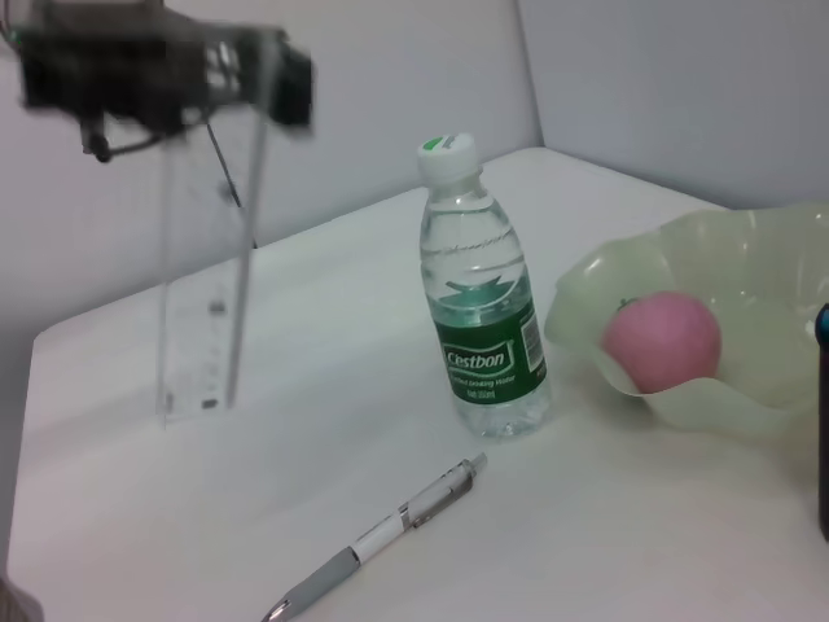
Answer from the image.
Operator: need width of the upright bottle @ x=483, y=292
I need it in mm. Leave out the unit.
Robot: 59
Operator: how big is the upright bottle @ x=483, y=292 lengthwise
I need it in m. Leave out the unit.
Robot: 0.178
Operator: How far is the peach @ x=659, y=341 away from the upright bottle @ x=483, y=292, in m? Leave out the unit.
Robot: 0.102
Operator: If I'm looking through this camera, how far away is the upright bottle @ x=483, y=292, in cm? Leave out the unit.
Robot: 42.4
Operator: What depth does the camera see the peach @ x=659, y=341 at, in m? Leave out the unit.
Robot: 0.434
